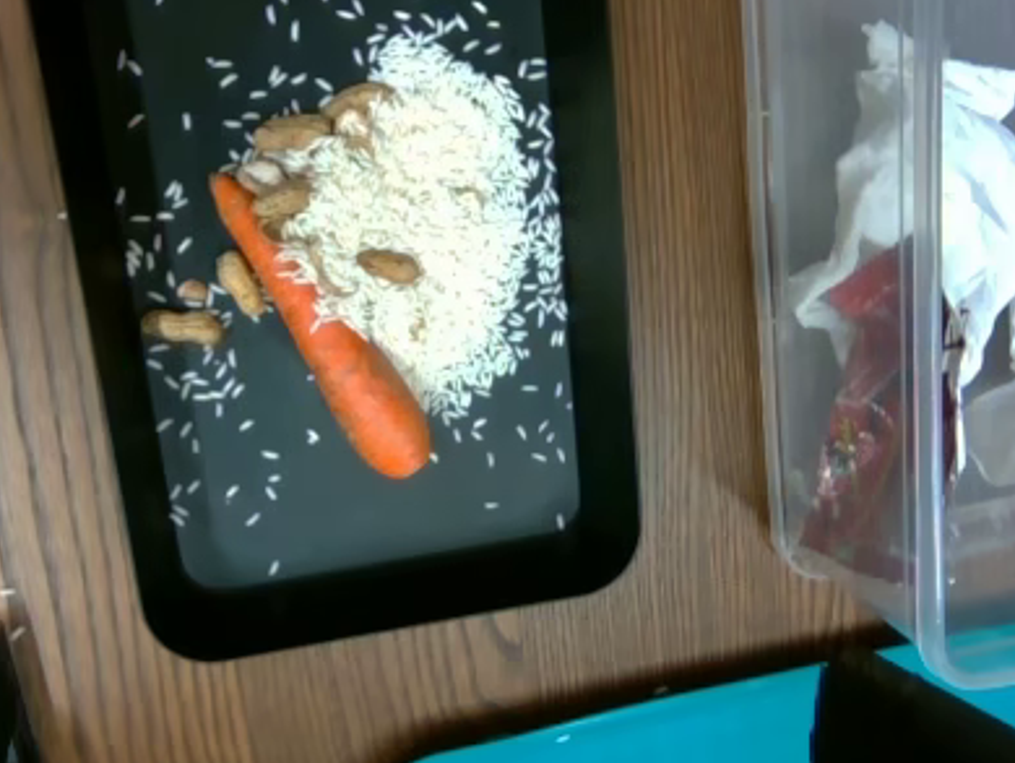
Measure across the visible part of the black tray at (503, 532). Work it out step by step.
True span ≈ 20.5 cm
Edge pixels: (85, 288), (620, 251)
Span in pixels = sqrt((620 - 85)^2 + (288 - 251)^2) = 536 px
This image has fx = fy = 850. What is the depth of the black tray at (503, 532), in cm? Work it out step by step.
Depth = focal length * true span / span in pixels = 850 * 20.5 / 536 = 32.5 cm
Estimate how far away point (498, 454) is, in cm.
34.6
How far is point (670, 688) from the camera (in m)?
0.384
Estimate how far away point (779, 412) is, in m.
0.360
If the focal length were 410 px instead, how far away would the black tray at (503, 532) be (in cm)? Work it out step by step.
Depth = focal length * true span / span in pixels = 410 * 20.5 / 536 = 15.7 cm
